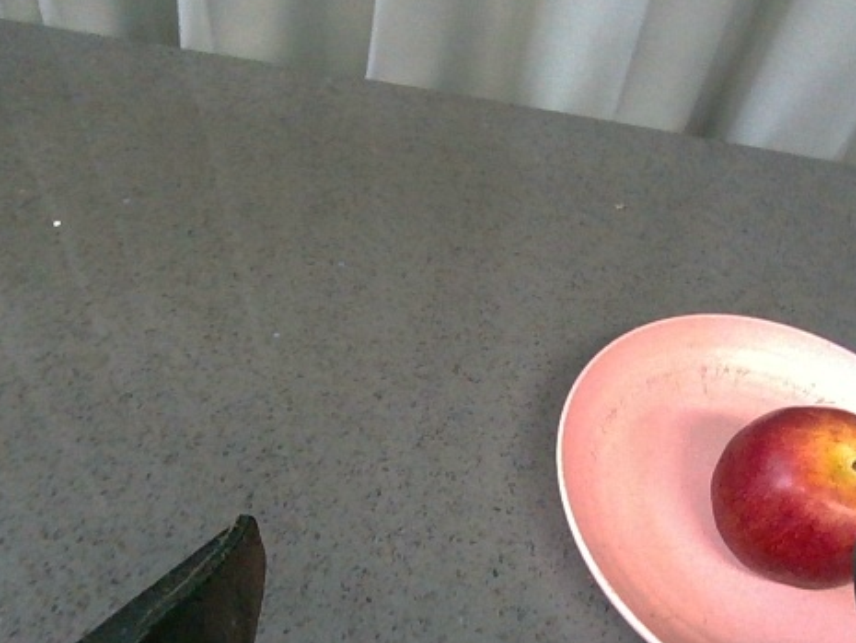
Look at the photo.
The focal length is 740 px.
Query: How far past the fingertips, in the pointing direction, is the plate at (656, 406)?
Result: About 0.264 m, forward only.
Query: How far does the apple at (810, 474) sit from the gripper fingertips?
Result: Around 0.233 m to the apple at (810, 474).
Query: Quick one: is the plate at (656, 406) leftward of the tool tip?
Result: No.
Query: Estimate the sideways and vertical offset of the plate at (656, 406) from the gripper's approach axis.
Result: It's 0.084 m right and 0.135 m down.
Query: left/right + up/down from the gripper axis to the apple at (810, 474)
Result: Move the gripper 0.125 m right and 0.108 m down.
